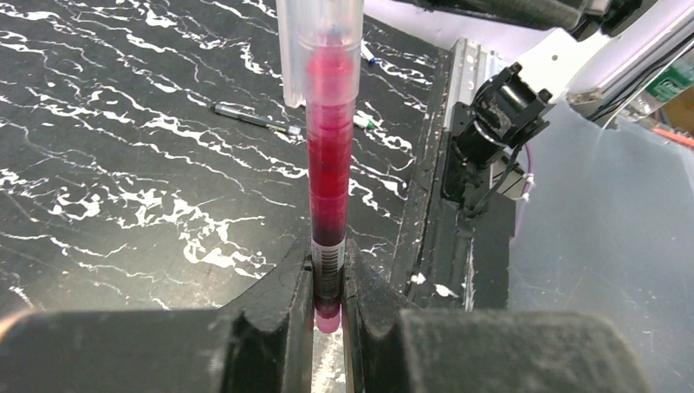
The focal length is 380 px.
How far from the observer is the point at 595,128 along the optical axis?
72.4 cm

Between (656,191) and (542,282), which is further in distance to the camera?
(656,191)

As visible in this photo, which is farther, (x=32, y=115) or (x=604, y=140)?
(x=604, y=140)

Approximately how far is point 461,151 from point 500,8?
0.476m

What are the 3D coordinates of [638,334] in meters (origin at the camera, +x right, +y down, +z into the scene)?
(0.385, 0.182, 0.501)

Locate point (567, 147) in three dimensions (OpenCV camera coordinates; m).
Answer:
(0.386, -0.086, 0.664)

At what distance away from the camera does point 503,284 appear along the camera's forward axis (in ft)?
1.540

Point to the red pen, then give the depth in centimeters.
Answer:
[330,160], 8.1 centimeters

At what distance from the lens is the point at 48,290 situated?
31.5cm

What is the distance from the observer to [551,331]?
0.109 feet

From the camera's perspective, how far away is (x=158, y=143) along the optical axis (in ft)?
1.382

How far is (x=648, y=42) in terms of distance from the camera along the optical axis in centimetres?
64.7

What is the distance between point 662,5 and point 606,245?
399 mm

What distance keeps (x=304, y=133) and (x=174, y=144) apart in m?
0.161

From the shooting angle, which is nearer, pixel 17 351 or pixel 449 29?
pixel 17 351

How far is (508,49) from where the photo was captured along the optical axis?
728 millimetres

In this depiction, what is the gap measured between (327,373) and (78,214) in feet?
0.942

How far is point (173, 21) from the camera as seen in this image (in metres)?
0.527

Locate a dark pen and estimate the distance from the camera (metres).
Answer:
(249, 117), 0.476 metres
